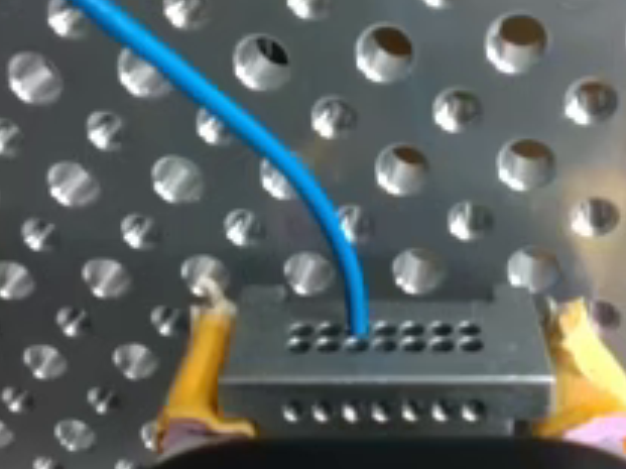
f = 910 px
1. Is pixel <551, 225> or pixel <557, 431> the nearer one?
pixel <557, 431>
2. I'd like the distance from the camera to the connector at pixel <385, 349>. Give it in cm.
13
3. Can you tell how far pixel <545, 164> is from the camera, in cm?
14
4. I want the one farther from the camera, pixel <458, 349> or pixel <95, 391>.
pixel <95, 391>
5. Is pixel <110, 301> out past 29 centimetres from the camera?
no
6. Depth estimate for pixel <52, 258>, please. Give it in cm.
18
